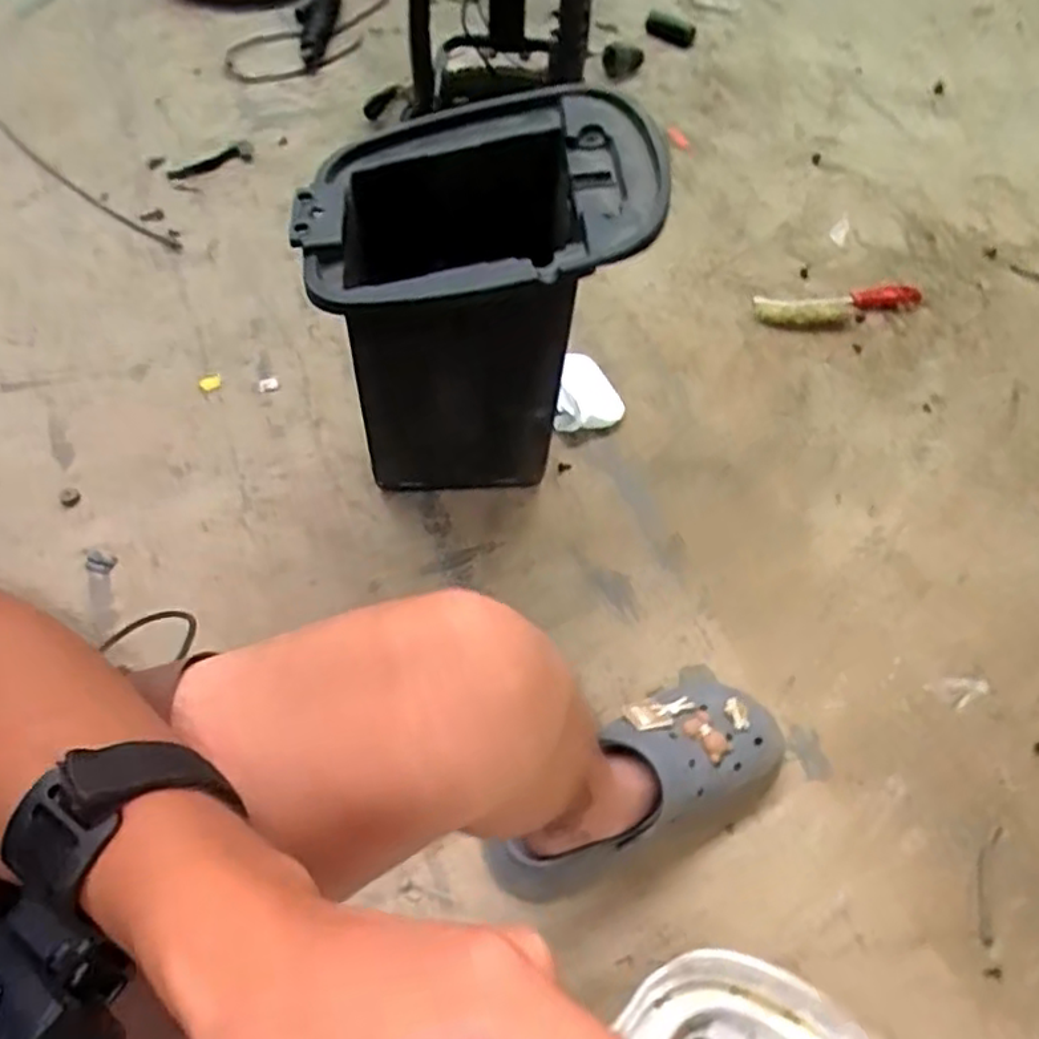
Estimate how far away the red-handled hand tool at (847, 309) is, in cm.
107.3
